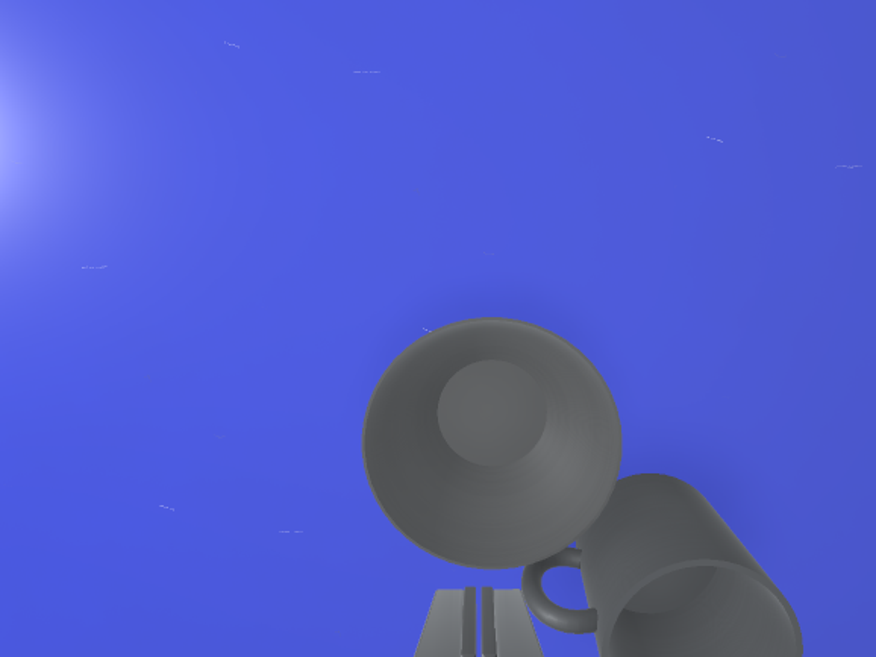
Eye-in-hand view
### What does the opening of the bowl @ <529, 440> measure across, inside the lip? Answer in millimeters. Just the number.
119

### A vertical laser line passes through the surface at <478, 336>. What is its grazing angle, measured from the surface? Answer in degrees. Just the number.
29

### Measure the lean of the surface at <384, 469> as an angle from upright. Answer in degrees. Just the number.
24

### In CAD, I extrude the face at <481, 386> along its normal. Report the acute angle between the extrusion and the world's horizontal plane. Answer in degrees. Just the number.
90

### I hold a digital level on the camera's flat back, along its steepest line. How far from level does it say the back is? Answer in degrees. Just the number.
10

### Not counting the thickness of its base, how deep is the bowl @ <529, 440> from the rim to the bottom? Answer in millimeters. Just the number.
53

